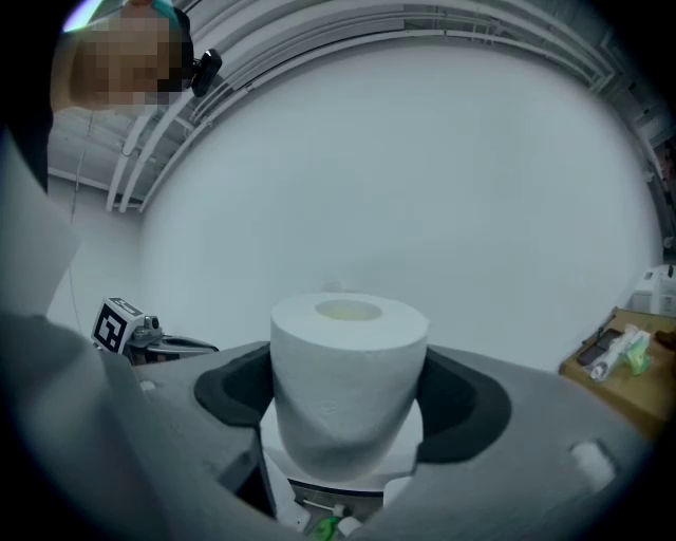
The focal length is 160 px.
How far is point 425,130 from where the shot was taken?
430 millimetres

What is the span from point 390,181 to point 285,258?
425 millimetres

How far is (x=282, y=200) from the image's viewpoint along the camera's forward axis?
1.777 feet

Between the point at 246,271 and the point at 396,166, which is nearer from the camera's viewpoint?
the point at 396,166

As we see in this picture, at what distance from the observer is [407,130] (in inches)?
17.62

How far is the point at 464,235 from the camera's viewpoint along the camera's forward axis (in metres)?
0.390

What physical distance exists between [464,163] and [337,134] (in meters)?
0.469

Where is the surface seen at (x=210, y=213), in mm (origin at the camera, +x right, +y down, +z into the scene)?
(-638, -265, 644)

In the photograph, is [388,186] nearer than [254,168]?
Yes

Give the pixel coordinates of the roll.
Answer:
[349, 380]

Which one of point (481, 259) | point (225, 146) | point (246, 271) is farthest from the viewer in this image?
point (225, 146)

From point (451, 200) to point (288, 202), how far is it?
537mm

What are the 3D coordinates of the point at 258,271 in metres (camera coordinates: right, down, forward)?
(-0.300, 0.014, 0.553)

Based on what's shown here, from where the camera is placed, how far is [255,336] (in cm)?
54.9

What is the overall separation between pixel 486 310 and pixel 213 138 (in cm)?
163.0

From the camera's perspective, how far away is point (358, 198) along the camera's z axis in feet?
1.564

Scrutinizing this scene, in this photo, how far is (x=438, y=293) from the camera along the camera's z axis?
401 mm

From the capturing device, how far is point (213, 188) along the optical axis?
65.3cm
